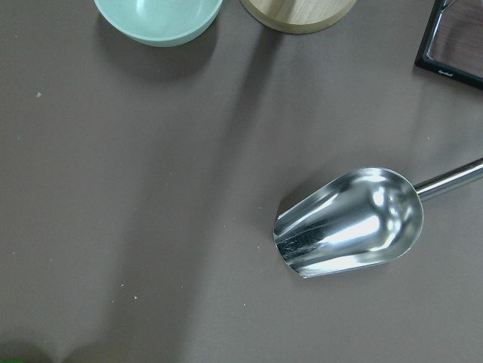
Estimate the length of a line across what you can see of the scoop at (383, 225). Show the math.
Actual span ≈ 9.8 cm
Edge pixels: (372, 167), (390, 260)
Span in pixels = √((390 − 372)² + (260 − 167)²) = 95 px
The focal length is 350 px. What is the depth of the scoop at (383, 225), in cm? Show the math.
Depth = focal length × actual span ÷ span in pixels = 350 × 9.8 ÷ 95 = 36.1 cm
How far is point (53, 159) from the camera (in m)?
0.38
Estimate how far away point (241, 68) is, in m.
0.39
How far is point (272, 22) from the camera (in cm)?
38.4
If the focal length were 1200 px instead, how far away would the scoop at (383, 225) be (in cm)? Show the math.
Depth = focal length × actual span ÷ span in pixels = 1200 × 9.8 ÷ 95 = 123.8 cm
